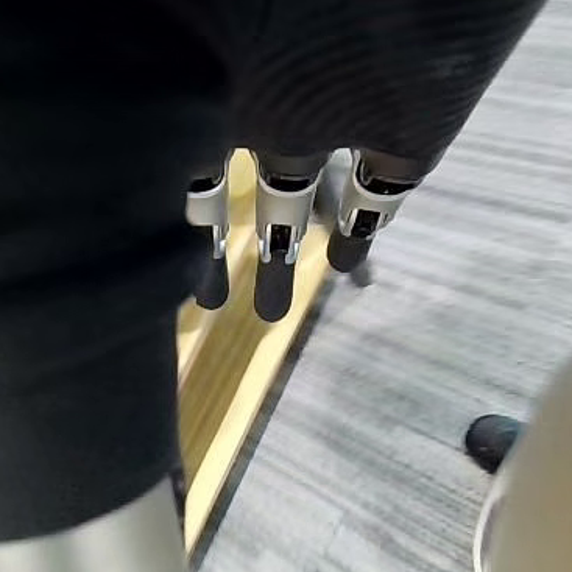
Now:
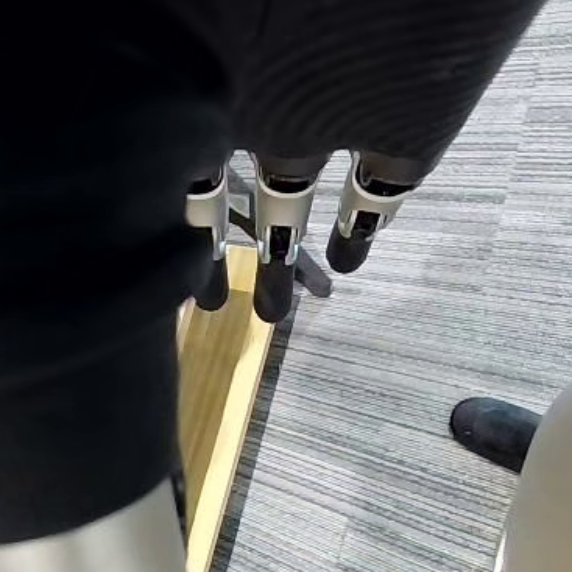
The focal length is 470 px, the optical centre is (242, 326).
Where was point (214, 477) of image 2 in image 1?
[217, 450]
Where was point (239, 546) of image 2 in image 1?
[228, 520]
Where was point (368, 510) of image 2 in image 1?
[365, 508]
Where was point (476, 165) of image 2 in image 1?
[545, 180]
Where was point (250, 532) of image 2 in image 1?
[241, 509]
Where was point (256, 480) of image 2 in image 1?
[257, 459]
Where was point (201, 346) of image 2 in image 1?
[229, 314]
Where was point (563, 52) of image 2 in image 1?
out of view
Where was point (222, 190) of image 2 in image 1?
on the gripper
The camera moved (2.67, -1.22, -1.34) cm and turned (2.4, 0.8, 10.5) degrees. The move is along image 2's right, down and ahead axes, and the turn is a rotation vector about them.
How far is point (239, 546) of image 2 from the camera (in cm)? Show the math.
Same point in image 1: (228, 520)
Lens distortion: small
Corrected for the turn = (228, 520) rotated by (-2.4, -0.8, -10.5) degrees = (259, 543)
Shift in x = 259 - 239 = 20 px
Pixels from centre = 259 - 242 = 17 px
Depth = (focal length × move right - pixels from centre × move ahead) / shift = (470 × 2.67 - 17 × (-1.34)) / 20 = (1254.9 - (-22.78)) / 20 = 1277.68 / 20 = 63.9 cm
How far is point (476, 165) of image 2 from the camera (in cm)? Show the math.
Same point in image 1: (545, 180)
Lens distortion: small
Corrected for the turn = (545, 180) rotated by (-2.4, -0.8, -10.5) degrees = (503, 152)
Shift in x = 503 - 476 = 27 px
Pixels from centre = 503 - 242 = 261 px
Depth = (focal length × move right - pixels from centre × move ahead) / shift = (470 × 2.67 - 261 × (-1.34)) / 27 = (1254.9 - (-349.74)) / 27 = 1604.64 / 27 = 59.4 cm
